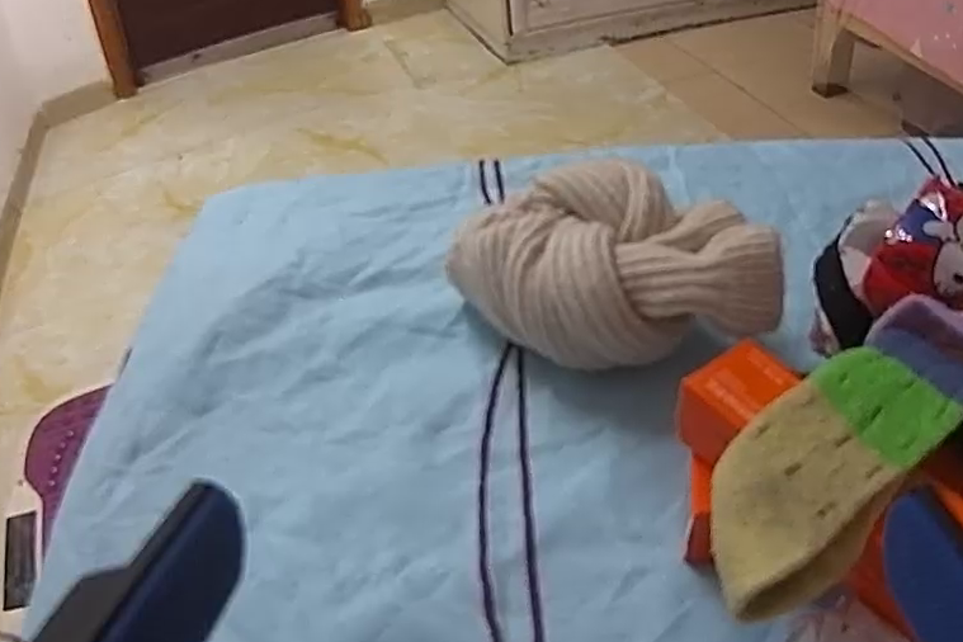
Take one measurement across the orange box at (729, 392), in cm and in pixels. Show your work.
True size ≈ 3.0 cm
Endpoints: (680, 439), (770, 354)
Size in pixels = √((770 - 680)² + (439 - 354)²) = 124 px
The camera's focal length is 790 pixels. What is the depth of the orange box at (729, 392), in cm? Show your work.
Depth = focal length × true size / size in pixels = 790 × 3.0 / 124 = 19.1 cm
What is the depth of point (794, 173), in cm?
33.2
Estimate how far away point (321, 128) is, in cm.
196.6
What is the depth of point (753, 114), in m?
1.91
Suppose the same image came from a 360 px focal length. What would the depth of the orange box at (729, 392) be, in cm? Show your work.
Depth = focal length × true size / size in pixels = 360 × 3.0 / 124 = 8.7 cm
